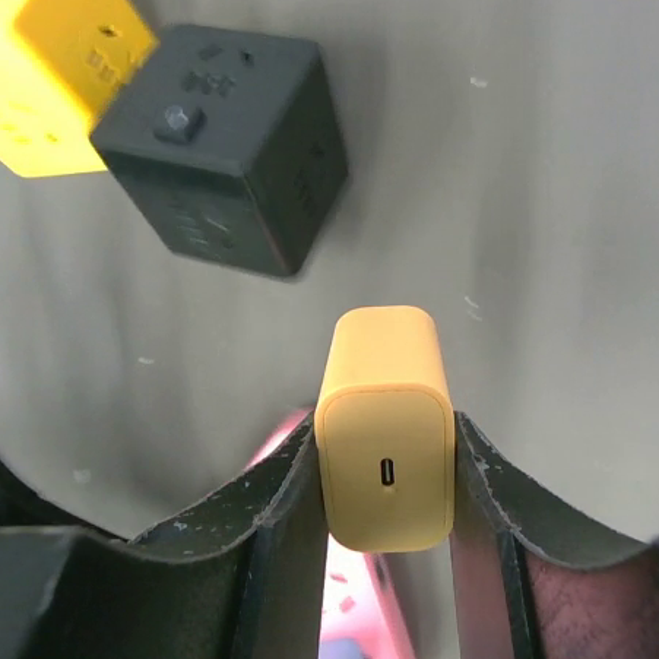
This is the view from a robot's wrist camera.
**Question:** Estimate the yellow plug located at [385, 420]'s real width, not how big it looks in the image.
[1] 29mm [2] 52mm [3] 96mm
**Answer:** 1

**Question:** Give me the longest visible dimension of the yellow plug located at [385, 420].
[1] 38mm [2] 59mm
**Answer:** 2

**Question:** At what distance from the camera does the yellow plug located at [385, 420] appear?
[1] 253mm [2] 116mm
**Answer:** 2

